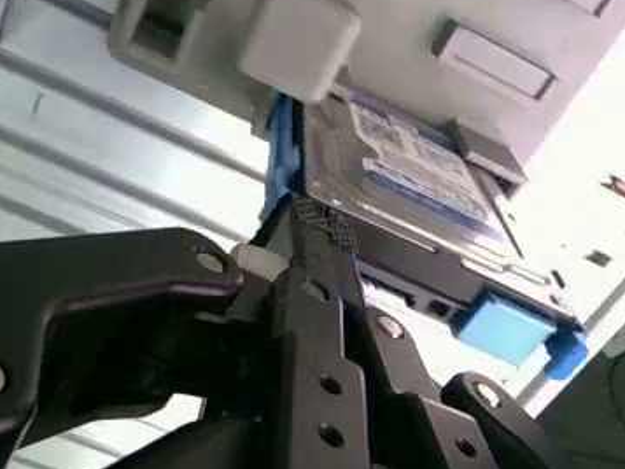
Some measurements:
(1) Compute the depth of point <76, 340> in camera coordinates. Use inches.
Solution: 3.5 inches
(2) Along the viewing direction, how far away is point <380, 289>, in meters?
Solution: 0.229 meters
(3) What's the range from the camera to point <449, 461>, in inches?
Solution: 3.5 inches
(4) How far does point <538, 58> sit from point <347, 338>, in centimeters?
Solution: 26.0 centimeters
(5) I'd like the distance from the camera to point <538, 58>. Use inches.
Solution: 13.5 inches
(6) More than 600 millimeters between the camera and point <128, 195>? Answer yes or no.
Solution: no
